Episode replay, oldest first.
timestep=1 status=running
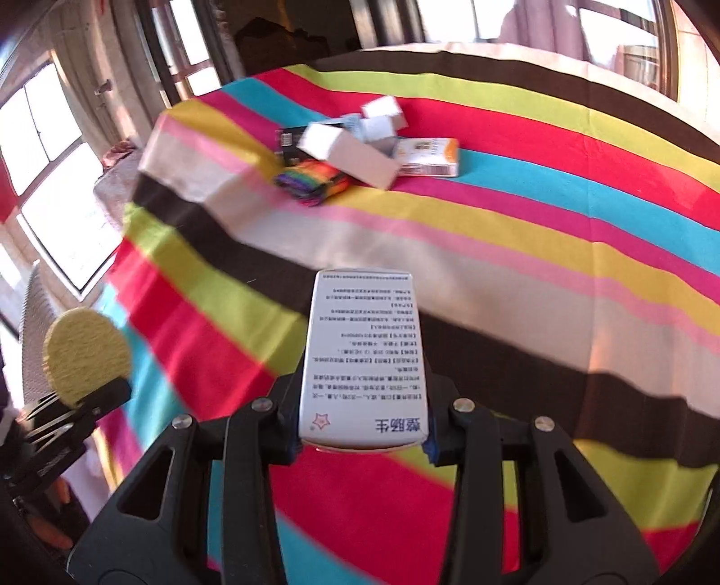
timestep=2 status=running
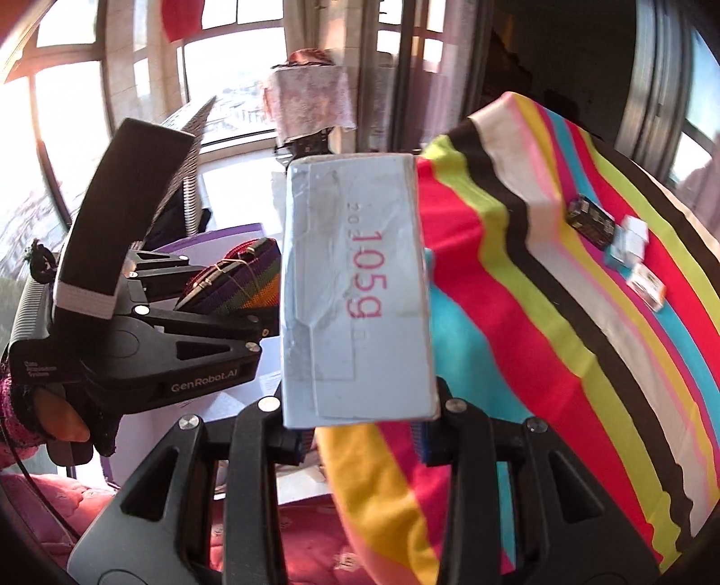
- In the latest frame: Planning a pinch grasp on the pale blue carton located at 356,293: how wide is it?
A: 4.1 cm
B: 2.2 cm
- A
